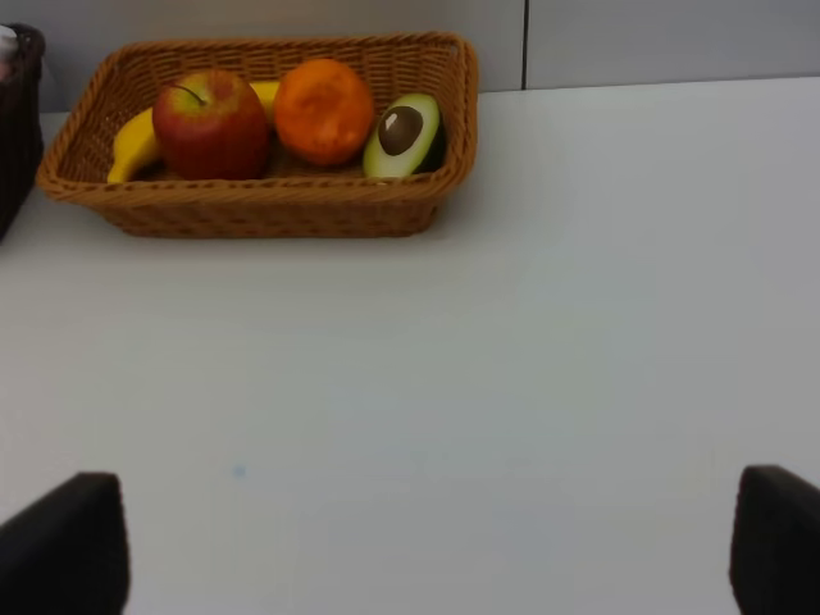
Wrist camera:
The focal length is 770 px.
The tan basket — depth?
Answer:
Roughly 521 millimeters.
Estimate the physical length of the tan basket from the picture.
Answer:
Estimated 293 millimeters.
